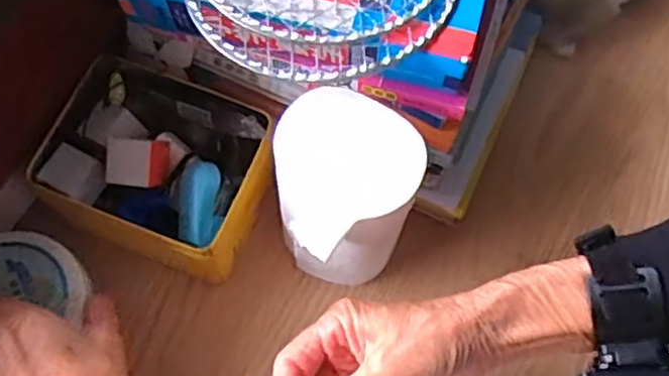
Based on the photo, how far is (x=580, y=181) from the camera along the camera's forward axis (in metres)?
0.530

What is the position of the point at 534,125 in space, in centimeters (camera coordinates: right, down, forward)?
(16.1, -5.1, 53.8)

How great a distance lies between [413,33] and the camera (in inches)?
14.62

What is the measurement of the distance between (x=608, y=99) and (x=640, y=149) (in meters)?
0.048

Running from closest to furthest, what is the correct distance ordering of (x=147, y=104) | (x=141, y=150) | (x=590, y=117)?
(x=141, y=150), (x=147, y=104), (x=590, y=117)

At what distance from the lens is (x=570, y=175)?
0.531 m

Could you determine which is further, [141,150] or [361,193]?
[141,150]

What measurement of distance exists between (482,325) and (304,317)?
160 mm

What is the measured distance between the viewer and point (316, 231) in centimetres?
37.3

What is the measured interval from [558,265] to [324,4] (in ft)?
0.641

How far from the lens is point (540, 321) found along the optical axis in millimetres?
352

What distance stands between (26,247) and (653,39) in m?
0.523

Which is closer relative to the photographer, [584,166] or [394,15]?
[394,15]

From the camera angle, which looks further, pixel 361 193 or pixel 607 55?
pixel 607 55

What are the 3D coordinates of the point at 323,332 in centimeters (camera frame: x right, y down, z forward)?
(-0.6, 7.9, 36.1)

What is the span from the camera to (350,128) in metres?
0.377

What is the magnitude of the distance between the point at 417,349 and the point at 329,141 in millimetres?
124

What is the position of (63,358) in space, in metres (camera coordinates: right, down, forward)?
(-0.140, 0.088, 0.343)

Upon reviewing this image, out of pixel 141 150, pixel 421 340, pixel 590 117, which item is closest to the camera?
pixel 421 340

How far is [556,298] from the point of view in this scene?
0.351m

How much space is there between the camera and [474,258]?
506 millimetres

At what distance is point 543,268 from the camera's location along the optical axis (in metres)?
0.360

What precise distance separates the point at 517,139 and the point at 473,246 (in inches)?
3.80
